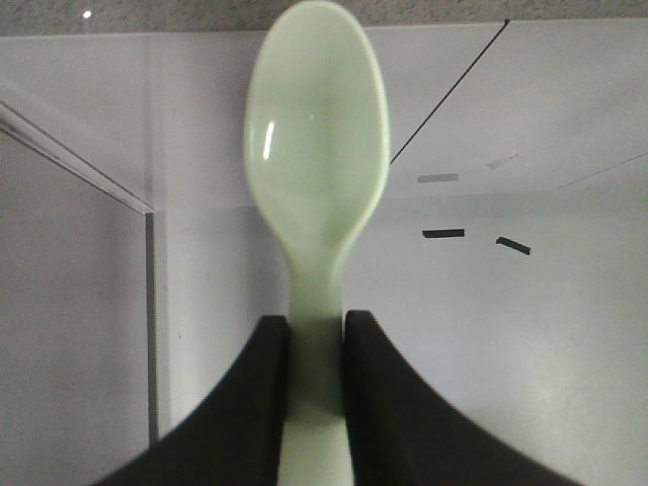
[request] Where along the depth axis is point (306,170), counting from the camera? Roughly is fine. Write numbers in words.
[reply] thirteen centimetres
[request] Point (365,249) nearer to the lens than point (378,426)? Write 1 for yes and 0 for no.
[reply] 0
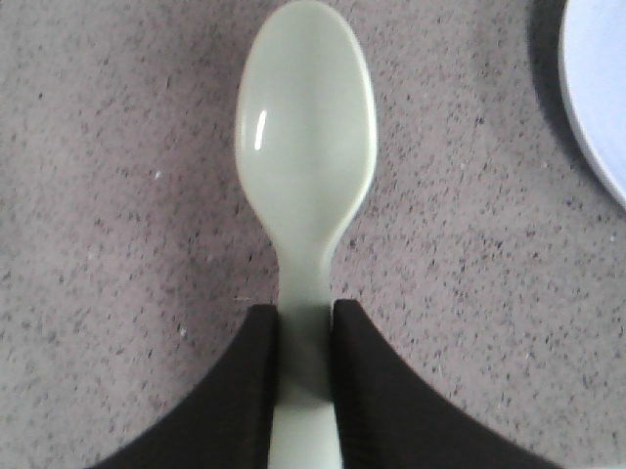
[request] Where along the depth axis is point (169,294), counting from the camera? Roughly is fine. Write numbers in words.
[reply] twenty-six centimetres
